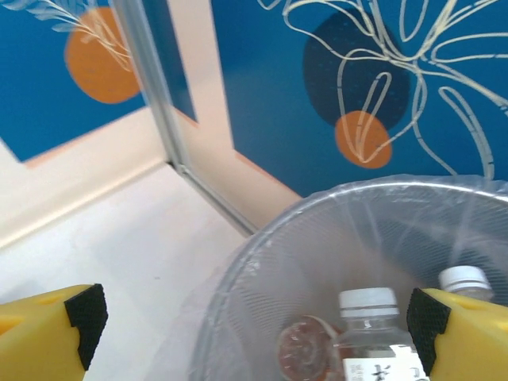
1. Describe the white label's position with the gripper's fingertips as the reference point: three values x, y, z in inches, camera axes x forward, y left, z up.
4.4, -3.5, -3.4
2. Give the vector from the gripper fingertips to the bottle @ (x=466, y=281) in inches, in the camera frame with x forward, y left, z up.
5.3, -6.2, -1.3
